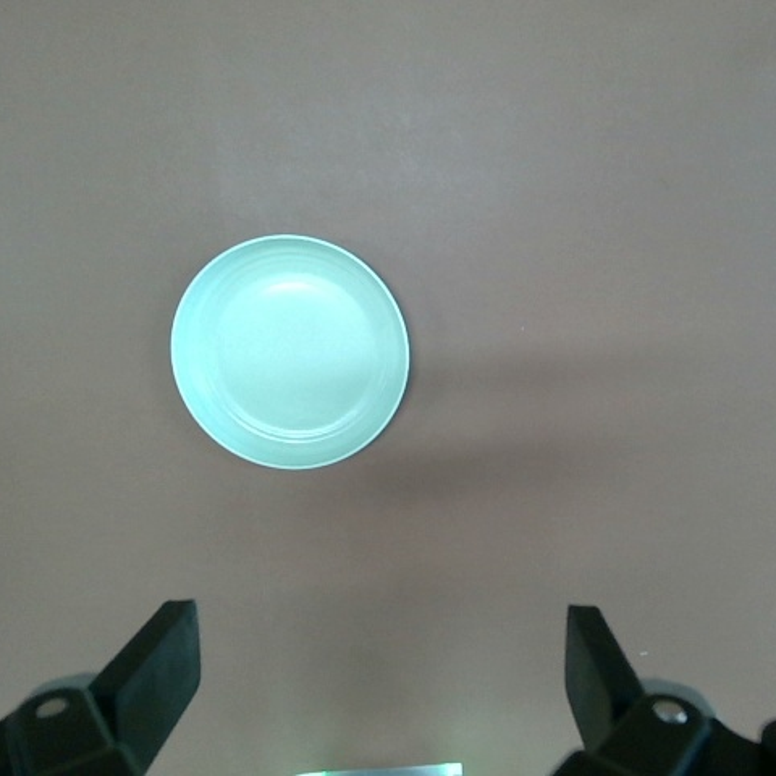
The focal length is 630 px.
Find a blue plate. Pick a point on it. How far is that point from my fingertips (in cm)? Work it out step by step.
Where the fingertips would meet: pixel (388, 618), depth ≈ 16.4 cm
Blue plate: pixel (290, 351), depth ≈ 54.5 cm
Ahead = object depth - fingertip depth = 54.5 - 16.4 = 38.1 cm
Right of the fingertips ≈ -11.0 cm
Down from the fingertips ≈ -9.4 cm
Straight-line distance = √(ahead² + right² + down²) = √(38.1² + (-11.0)² + (-9.4)²) = 40.8 cm
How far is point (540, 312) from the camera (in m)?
0.544
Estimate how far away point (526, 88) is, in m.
0.506
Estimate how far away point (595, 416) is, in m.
0.563
